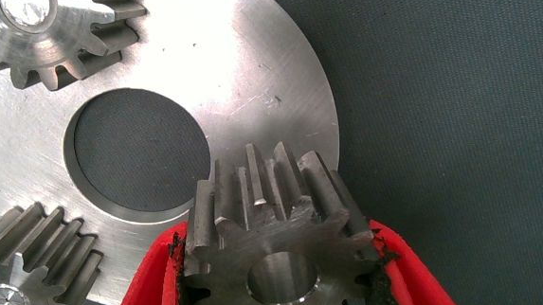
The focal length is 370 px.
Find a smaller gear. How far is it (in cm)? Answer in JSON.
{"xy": [278, 259], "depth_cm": 8.3}
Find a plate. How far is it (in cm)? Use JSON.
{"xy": [249, 55], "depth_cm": 11.7}
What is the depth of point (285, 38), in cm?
11.6
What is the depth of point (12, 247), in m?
0.12
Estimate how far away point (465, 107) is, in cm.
12.9
